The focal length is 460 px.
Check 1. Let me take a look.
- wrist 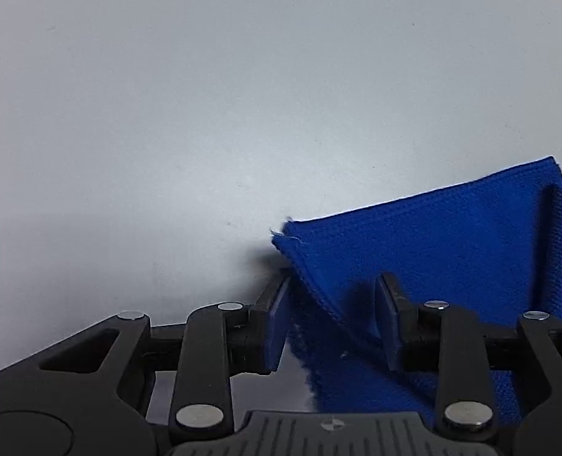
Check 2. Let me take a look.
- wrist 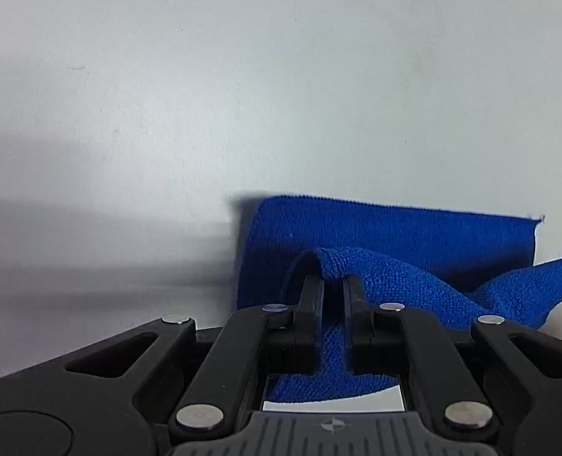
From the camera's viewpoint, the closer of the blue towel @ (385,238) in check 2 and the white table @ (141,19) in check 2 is the white table.
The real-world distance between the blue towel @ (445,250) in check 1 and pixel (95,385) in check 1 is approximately 14.8 centimetres.
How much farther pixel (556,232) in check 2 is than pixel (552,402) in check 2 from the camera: 29.4 centimetres.
